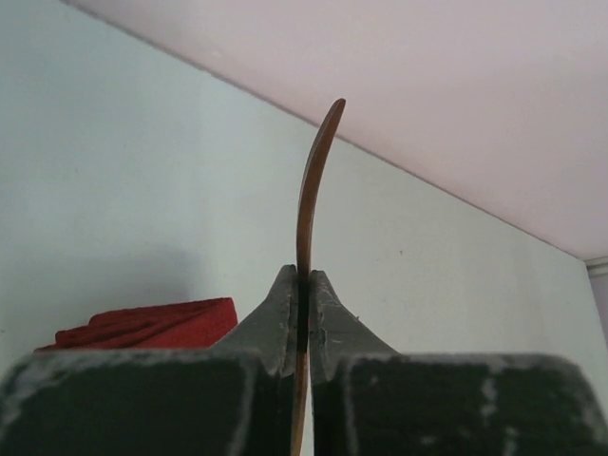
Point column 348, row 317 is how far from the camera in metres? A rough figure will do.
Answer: 0.10 m
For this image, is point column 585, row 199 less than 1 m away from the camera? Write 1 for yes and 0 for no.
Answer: 1
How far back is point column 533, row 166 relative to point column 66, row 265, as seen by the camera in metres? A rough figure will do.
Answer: 0.23 m
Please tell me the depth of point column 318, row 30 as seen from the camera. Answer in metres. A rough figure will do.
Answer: 0.25 m
